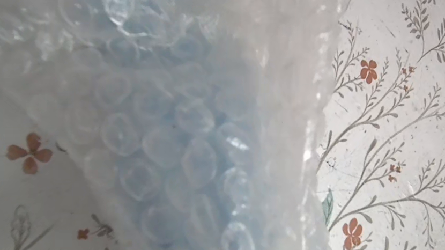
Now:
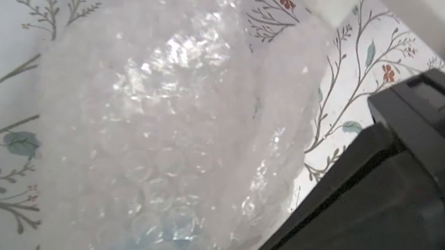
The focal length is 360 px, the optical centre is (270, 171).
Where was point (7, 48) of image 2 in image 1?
out of view
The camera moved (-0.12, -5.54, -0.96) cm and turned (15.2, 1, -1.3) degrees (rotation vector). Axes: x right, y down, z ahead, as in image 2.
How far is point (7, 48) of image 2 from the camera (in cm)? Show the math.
Same point in image 1: out of view, so can't triangulate
Depth by eye ≈ 15.1 cm
